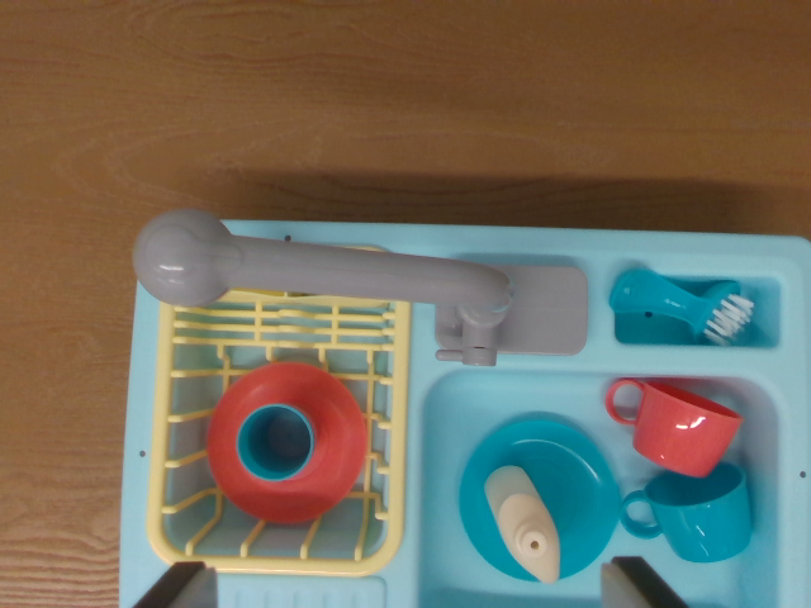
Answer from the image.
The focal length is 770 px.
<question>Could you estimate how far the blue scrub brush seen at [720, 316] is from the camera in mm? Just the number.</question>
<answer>449</answer>
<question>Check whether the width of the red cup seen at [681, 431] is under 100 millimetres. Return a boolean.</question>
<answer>true</answer>
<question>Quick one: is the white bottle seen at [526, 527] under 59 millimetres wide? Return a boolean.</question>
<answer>true</answer>
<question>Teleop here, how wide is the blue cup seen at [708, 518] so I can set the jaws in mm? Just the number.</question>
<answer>51</answer>
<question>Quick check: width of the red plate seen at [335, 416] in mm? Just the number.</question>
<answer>96</answer>
